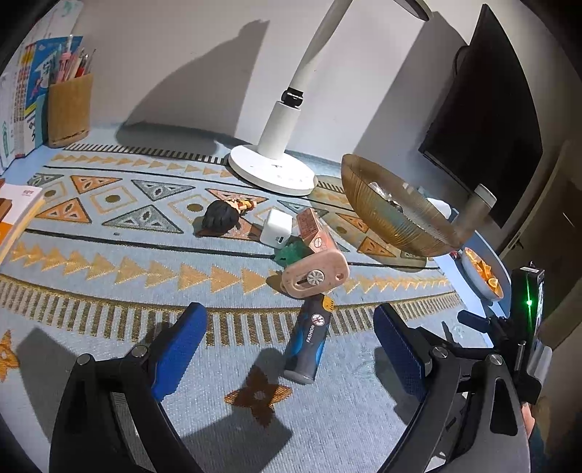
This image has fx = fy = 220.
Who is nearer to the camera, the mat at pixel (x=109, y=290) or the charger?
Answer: The mat
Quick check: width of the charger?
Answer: 28 mm
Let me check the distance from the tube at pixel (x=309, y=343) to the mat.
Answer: 152 mm
